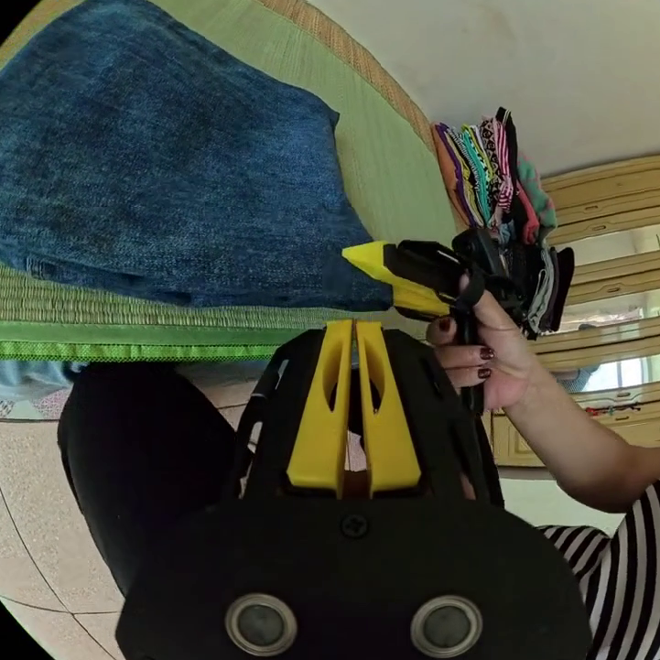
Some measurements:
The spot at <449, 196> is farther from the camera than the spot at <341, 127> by 23.3 inches.
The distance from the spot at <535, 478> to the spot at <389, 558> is 99.3 inches.
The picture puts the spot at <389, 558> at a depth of 1.6 inches.
